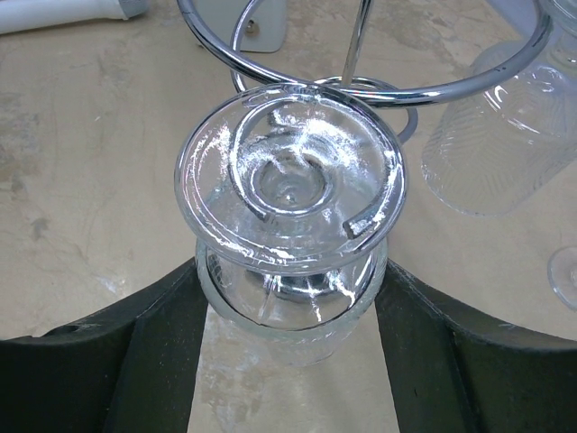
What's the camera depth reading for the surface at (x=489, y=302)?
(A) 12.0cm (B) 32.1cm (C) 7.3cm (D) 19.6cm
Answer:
B
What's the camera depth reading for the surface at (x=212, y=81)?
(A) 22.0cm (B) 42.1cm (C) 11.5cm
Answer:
B
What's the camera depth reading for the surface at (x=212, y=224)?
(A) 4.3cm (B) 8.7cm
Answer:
B
